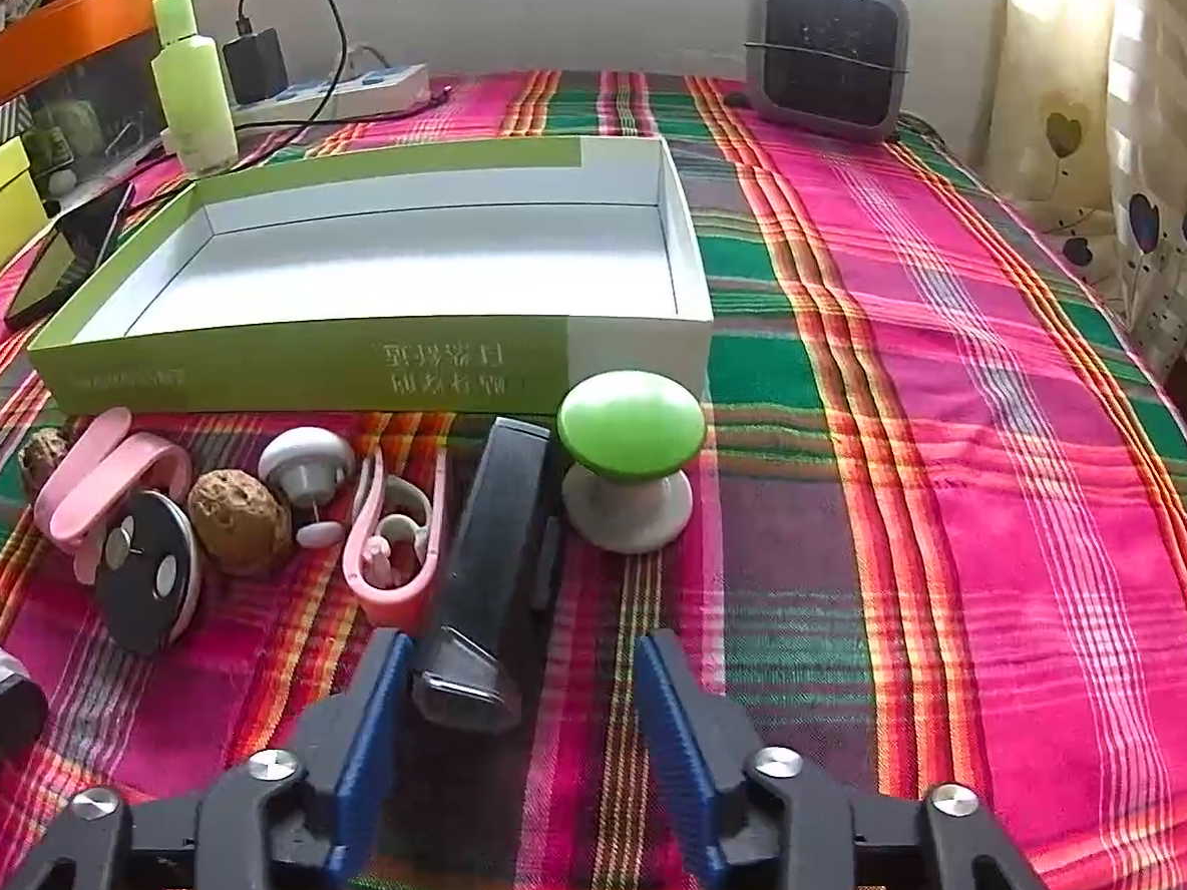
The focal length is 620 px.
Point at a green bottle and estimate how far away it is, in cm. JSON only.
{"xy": [189, 83], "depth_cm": 32.6}
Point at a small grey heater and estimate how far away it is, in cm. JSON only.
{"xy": [824, 51], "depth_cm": 30.4}
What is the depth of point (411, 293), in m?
0.229
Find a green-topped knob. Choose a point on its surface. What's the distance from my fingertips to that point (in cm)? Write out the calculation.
Where the fingertips would meet: at (521, 662), depth: about 12.9 cm
Green-topped knob: at (630, 427), depth: about 13.3 cm
Ahead = object depth - fingertip depth = 13.3 - 12.9 = 0.4 cm
Right of the fingertips: about 2.4 cm
Down from the fingertips: about -5.1 cm
Distance = sqrt(ahead^2 + right^2 + down^2) = sqrt(0.4^2 + 2.4^2 + (-5.1)^2) = 5.7 cm
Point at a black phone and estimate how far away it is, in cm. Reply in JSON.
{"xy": [83, 237], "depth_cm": 31.7}
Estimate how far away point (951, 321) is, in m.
0.202
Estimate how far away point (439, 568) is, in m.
0.132
